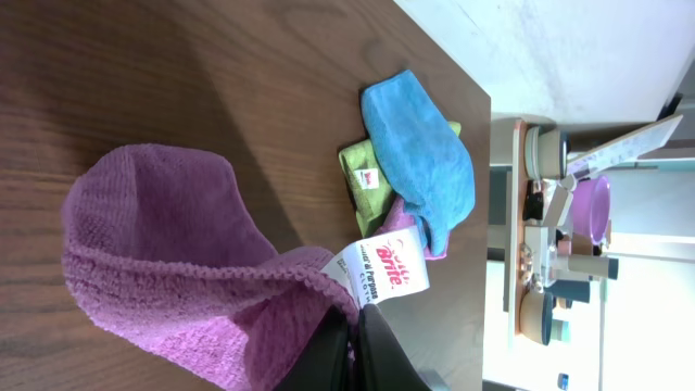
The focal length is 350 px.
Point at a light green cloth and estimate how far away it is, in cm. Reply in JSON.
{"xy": [355, 156], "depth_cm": 37.7}
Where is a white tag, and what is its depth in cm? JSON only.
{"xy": [367, 175], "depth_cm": 37.9}
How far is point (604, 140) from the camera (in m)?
1.363
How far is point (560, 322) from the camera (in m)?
1.292
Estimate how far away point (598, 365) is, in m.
2.119
